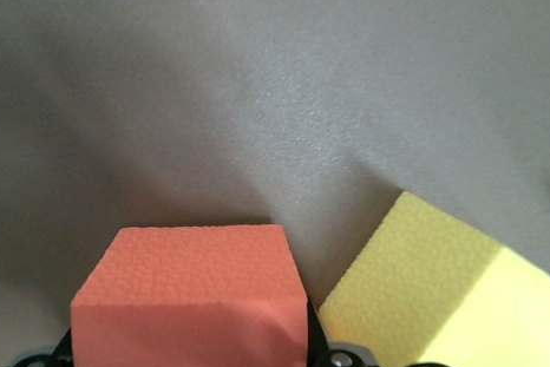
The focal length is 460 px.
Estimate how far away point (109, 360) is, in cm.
11.2
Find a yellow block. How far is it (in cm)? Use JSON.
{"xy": [433, 293], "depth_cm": 12.7}
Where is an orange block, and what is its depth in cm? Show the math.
Position in the image: (189, 314)
Edge pixels: (72, 327), (306, 327)
Apparent size = 306 - 72 = 234 px
Actual size: about 5.7 cm
Distance from the camera = focal length * actual size / apparent size = 460 * 5.7 / 234 = 11.2 cm
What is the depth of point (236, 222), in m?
0.170
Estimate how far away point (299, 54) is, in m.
0.162
